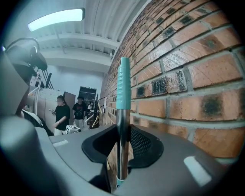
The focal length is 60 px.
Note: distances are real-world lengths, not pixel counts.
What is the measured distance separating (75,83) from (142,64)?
5.52m

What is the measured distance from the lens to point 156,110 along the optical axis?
5.86 inches

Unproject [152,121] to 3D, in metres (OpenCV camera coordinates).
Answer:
(0.089, 0.073, 0.156)

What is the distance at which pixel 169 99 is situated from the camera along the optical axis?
4.73 inches

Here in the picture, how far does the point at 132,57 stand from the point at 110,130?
15.75 inches

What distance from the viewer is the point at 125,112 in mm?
98

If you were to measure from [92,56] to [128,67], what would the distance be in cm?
174.8

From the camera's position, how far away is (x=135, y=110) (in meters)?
0.23

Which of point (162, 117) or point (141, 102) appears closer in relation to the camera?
point (162, 117)

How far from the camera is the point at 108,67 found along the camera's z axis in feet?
4.82

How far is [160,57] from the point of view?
0.481 feet

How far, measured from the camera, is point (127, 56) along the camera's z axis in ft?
1.30

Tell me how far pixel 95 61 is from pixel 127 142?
1.72 metres

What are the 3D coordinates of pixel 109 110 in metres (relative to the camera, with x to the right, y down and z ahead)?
(-0.162, 0.173, 0.695)

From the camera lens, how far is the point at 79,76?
411.1 cm

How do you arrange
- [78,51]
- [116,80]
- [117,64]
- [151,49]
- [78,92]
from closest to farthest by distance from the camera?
[151,49], [116,80], [117,64], [78,51], [78,92]

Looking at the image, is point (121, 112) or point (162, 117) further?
point (162, 117)
